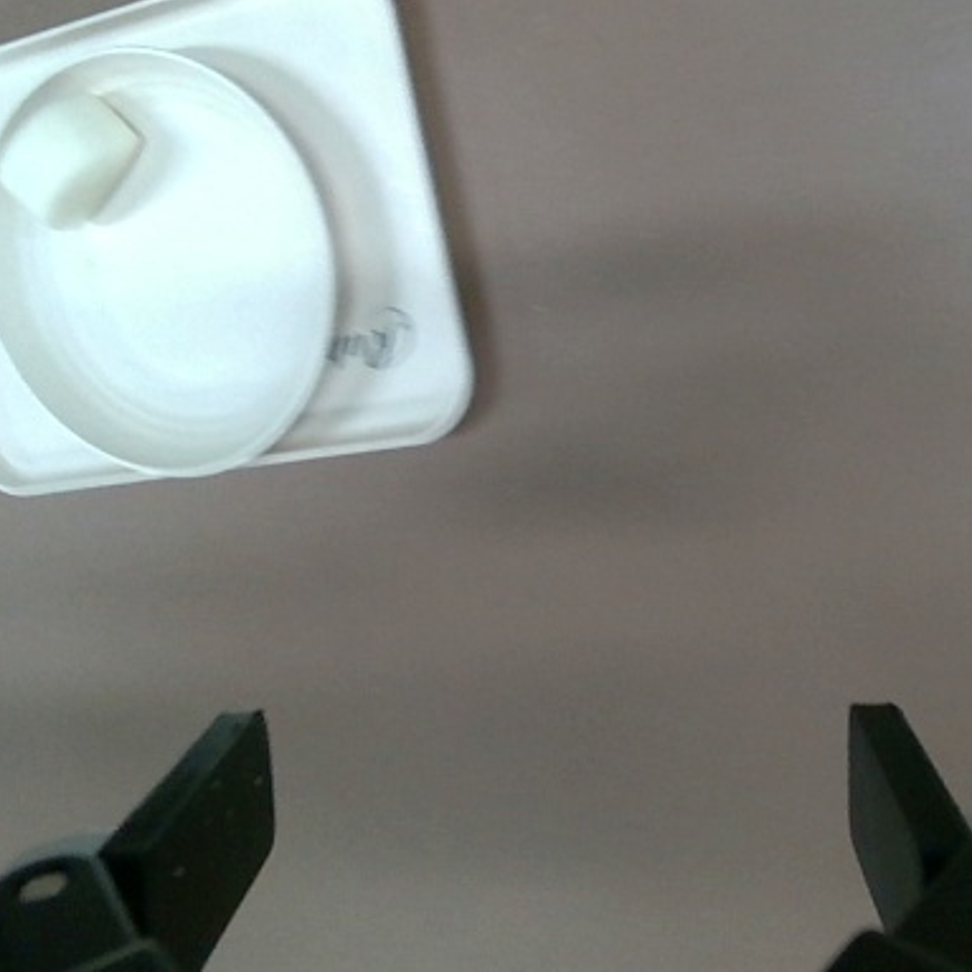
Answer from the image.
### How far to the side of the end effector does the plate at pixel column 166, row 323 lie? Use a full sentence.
The off-center distance of the plate from the gripper centerline is 0.212 meters left.

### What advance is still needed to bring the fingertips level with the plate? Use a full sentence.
The remaining forward travel before the fingers are even with the plate is 0.326 meters.

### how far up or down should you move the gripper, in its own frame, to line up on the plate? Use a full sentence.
In tool coordinates, the vertical delta from the gripper's pointing axis to the plate is 0.044 meters up.

